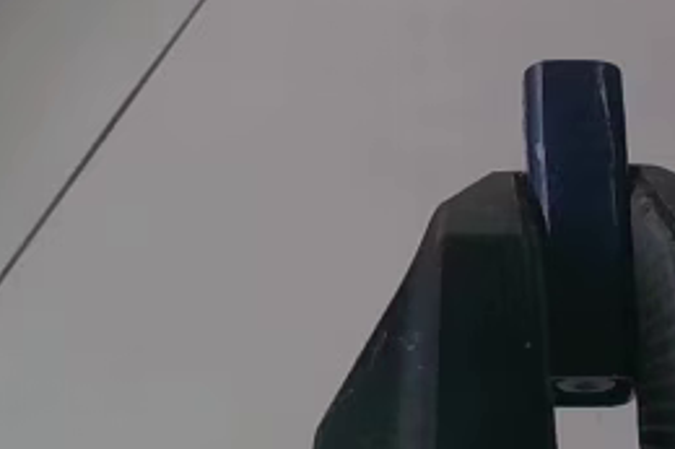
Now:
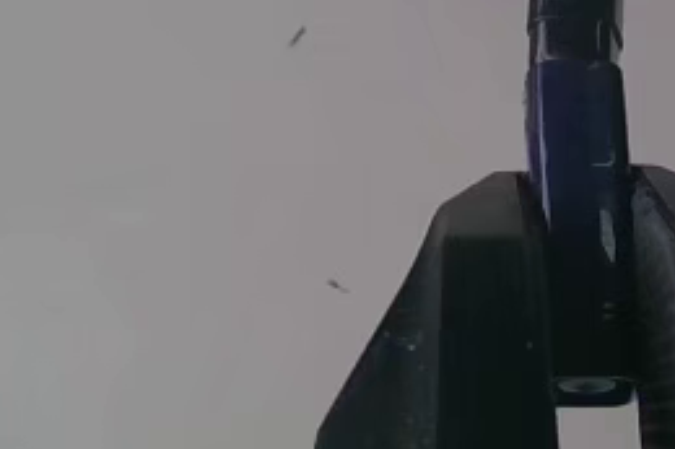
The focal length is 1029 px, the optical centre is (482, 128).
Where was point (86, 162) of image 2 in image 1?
[288, 278]
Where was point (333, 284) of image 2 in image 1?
hidden
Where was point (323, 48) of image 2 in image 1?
hidden
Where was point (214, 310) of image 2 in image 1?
hidden
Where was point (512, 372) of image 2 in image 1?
on the gripper
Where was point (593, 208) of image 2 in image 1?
on the gripper
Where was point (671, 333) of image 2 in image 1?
on the gripper
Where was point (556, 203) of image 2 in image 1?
on the gripper
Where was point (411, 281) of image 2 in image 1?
on the gripper
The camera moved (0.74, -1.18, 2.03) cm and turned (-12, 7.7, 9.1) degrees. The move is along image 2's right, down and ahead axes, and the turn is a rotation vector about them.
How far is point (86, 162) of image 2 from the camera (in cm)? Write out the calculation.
In image 1: (288, 278)
Lens distortion: small
Corrected for the turn = (288, 278) rotated by (12, -7.7, -9.1) degrees = (153, 104)
Disparity in x = 153 − 86 = 67 px
Pixels from centre = 153 − 482 = -329 px
Depth = (focal length × move right − pixels from centre × move ahead) ÷ disparity = (1029 × 0.74 − (-329) × 2.03) ÷ 67 = (761.46 − (-667.87)) ÷ 67 = 1429.33 ÷ 67 = 21.3 cm
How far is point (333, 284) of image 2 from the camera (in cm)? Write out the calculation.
In image 1: hidden, so can't triangulate
Depth ≈ 18.6 cm
